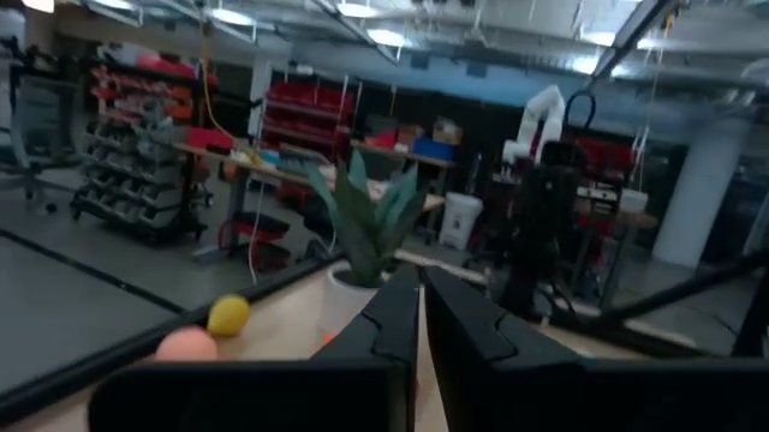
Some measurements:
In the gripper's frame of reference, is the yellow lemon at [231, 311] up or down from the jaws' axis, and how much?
Down: 0.205 m.
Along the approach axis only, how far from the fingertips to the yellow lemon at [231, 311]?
0.301 m.
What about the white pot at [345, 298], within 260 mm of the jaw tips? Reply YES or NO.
NO.
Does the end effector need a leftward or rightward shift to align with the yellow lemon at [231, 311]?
Left.
